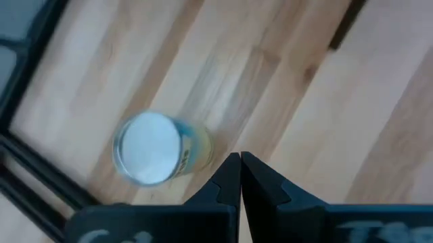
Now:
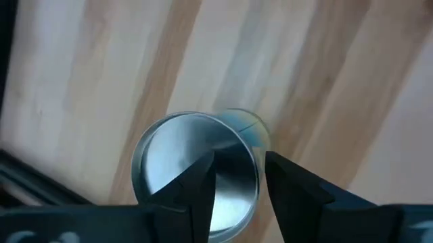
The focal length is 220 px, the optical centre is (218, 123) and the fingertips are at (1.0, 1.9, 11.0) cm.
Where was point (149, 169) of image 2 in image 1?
[124, 152]
